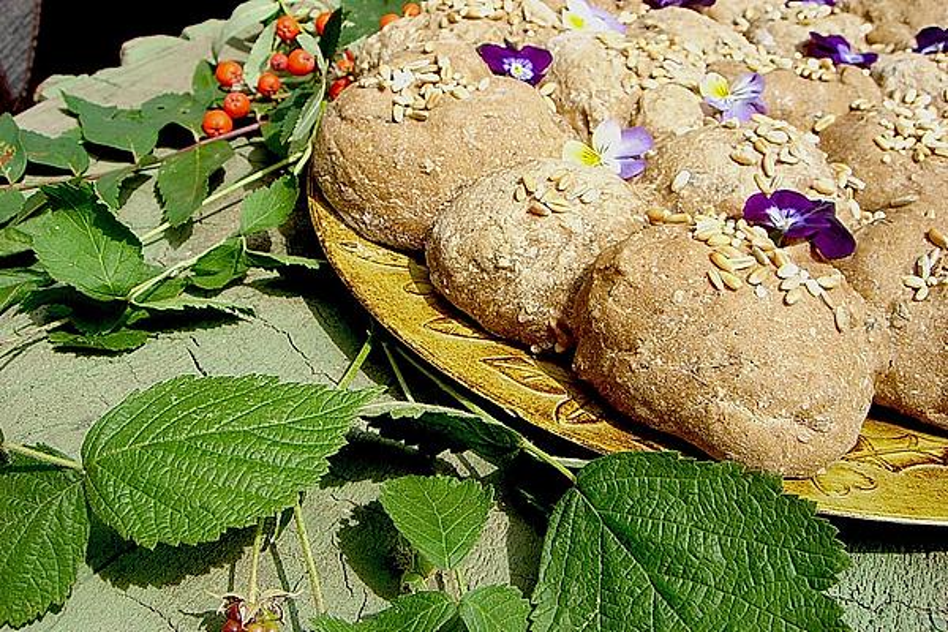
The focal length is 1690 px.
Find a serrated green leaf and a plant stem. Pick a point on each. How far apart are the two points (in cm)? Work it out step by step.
Serrated green leaf: at (212, 455), depth ≈ 41.4 cm
Plant stem: at (490, 417), depth ≈ 45.5 cm
Gap in the image plane ≈ 6.9 cm
Depth gap = 45.5 − 41.4 = 4.1 cm
Straight-line distance = √(gap in the image plane² + depth gap²) = √(6.9² + 4.1²) = 8.0 cm
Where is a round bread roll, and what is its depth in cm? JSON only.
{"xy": [726, 356], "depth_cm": 43.6}
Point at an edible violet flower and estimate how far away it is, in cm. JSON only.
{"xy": [801, 221], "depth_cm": 46.6}
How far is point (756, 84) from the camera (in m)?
0.531
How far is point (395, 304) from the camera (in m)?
0.494
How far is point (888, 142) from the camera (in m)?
0.503
